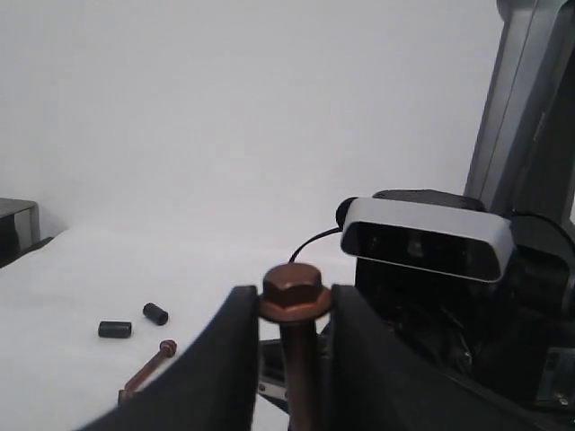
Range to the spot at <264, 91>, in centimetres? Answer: 77.8 centimeters
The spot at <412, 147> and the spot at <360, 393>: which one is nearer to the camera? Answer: the spot at <360, 393>
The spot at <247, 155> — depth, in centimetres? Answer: 80.8 centimeters
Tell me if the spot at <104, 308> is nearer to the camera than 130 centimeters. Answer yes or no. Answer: yes
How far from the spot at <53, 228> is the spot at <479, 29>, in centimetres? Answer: 85.3 centimeters
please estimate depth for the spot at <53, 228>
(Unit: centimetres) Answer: 87.7 centimeters
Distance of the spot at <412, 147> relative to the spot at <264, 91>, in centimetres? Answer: 27.7 centimeters
